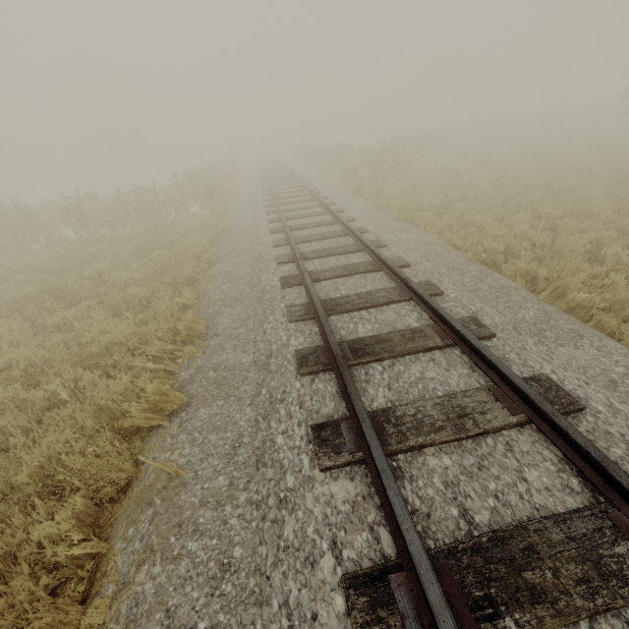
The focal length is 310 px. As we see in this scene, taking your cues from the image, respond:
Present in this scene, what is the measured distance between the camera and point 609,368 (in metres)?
3.52

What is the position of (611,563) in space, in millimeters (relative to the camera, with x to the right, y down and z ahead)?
(1802, 1510, 1906)

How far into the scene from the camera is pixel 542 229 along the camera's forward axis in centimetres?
847

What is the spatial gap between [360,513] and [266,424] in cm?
129

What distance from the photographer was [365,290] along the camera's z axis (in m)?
5.40

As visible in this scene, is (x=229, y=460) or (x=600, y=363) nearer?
(x=229, y=460)

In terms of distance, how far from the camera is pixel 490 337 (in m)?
3.93

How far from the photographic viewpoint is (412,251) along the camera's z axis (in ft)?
23.2

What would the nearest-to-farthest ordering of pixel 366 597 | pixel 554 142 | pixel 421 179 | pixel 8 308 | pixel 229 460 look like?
1. pixel 366 597
2. pixel 229 460
3. pixel 8 308
4. pixel 421 179
5. pixel 554 142

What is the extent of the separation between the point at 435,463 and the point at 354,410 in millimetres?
793

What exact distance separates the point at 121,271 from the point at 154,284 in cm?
165

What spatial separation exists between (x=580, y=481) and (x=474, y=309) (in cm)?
257

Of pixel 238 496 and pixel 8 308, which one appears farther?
pixel 8 308

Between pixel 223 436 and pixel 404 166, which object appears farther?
pixel 404 166

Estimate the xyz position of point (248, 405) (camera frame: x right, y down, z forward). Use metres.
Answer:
(-0.76, 1.04, 3.61)

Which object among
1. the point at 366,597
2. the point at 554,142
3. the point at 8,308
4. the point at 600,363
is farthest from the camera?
the point at 554,142

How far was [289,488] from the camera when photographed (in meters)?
2.60

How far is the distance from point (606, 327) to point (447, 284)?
7.22 feet

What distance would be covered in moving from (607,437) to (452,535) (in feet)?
5.48

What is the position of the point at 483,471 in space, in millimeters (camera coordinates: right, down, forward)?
(1353, 1259, 2525)

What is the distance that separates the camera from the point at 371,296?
5.08m

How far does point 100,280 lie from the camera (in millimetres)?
8430

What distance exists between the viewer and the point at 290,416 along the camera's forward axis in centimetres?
323
